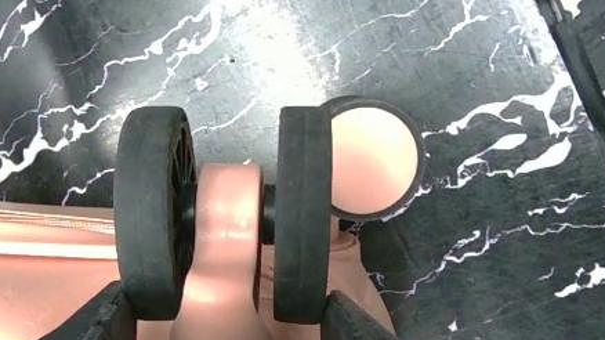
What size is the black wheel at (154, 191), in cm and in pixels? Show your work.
Physical size: about 4.9 cm
Opposite edges: (154, 107), (154, 319)
Apparent size = 319 - 107 = 212 px
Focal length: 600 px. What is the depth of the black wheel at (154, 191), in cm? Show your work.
Distance from the camera = focal length * physical size / apparent size = 600 * 4.9 / 212 = 13.9 cm
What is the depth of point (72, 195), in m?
0.36
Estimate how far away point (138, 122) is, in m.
0.14
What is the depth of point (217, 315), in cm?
12.8
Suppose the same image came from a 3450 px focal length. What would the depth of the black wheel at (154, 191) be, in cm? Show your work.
Distance from the camera = focal length * physical size / apparent size = 3450 * 4.9 / 212 = 79.7 cm
